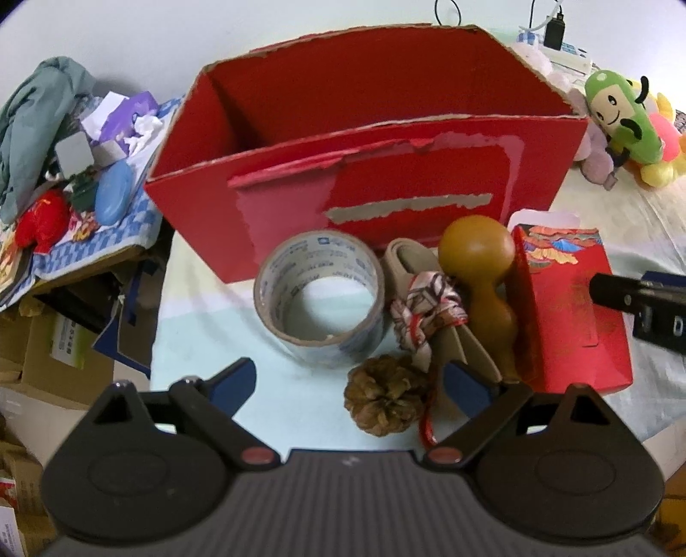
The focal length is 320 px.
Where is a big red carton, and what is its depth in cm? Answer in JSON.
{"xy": [369, 171], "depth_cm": 18.2}
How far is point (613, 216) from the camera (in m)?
0.262
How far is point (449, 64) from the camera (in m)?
0.282
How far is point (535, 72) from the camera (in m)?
0.186
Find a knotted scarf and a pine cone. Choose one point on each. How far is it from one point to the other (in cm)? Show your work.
Knotted scarf: pixel (429, 308), depth: about 20.0 cm
Pine cone: pixel (385, 394), depth: about 18.8 cm
Offset across the image: about 6.0 cm
Depth offset = 20.0 - 18.8 = 1.2 cm
Distance = sqrt(offset across the image^2 + depth offset^2) = sqrt(6.0^2 + 1.2^2) = 6.1 cm
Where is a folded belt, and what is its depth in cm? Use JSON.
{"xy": [422, 274], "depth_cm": 21.1}
